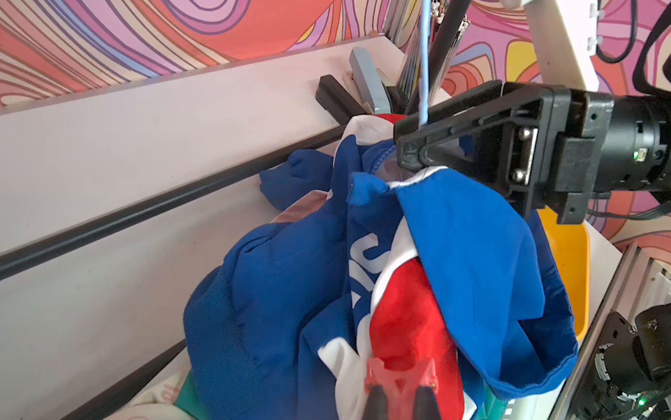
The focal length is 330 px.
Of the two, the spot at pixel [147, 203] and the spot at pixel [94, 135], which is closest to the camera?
the spot at pixel [147, 203]
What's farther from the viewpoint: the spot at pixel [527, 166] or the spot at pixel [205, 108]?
the spot at pixel [205, 108]
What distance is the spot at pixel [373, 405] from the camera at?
~82 mm
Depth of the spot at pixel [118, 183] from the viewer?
~462 mm
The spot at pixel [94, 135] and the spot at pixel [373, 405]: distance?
~537 mm
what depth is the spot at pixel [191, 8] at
~573 mm
